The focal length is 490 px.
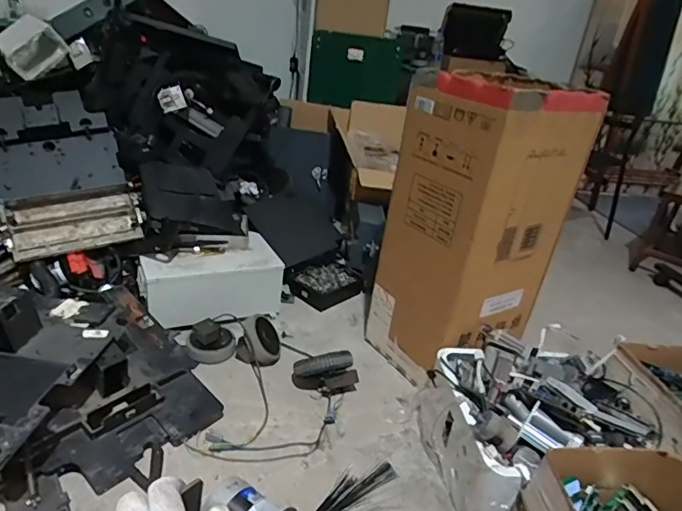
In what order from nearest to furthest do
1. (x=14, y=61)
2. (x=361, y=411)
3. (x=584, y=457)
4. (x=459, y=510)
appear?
(x=584, y=457) → (x=459, y=510) → (x=361, y=411) → (x=14, y=61)

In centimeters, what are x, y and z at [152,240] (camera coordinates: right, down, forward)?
(-59.4, -4.6, 151.3)

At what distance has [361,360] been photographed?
1.503 meters

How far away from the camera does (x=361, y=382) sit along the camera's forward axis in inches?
55.26

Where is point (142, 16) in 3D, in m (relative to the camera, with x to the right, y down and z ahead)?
(-0.694, -0.838, 1.681)

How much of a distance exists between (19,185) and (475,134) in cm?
138.1

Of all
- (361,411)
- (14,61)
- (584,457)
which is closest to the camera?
(584,457)

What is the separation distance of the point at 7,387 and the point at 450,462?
3.229ft

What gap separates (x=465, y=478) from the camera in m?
1.057

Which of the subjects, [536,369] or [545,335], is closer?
[536,369]

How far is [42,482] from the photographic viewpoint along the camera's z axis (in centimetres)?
97.5

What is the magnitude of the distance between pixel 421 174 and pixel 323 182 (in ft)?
3.352

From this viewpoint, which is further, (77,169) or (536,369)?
(77,169)

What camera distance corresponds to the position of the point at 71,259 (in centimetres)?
146.5

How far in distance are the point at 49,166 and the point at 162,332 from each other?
700mm

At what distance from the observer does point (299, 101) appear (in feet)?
7.578

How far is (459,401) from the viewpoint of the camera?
3.744 ft

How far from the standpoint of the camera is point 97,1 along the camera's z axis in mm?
1592

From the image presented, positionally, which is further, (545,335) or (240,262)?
(240,262)

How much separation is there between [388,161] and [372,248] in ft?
1.366

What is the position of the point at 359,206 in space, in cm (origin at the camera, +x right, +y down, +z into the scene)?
(7.1, -18.9, 189.0)

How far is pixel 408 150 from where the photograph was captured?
1.266 meters

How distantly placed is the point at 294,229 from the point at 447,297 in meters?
0.736
